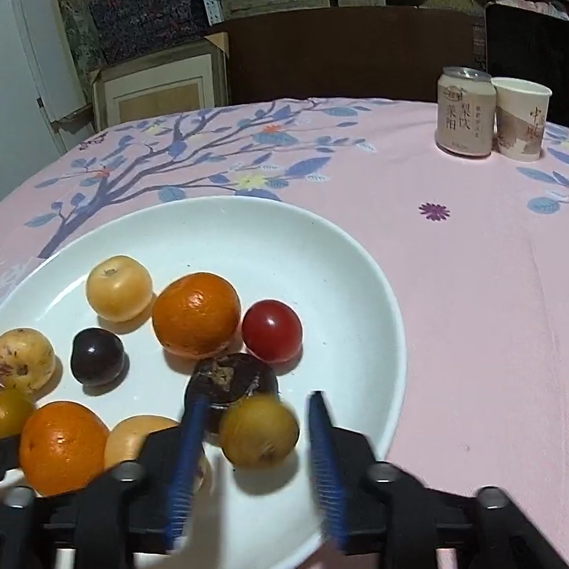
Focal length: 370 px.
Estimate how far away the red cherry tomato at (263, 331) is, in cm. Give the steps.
True size ~ 2.8 cm
Edges: (242, 331), (302, 331)
Apparent size = 302 - 242 = 60 px
Depth = focal length * true size / apparent size = 370 * 2.8 / 60 = 17.3 cm
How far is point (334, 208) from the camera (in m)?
0.29
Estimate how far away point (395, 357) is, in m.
0.14
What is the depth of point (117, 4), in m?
1.12
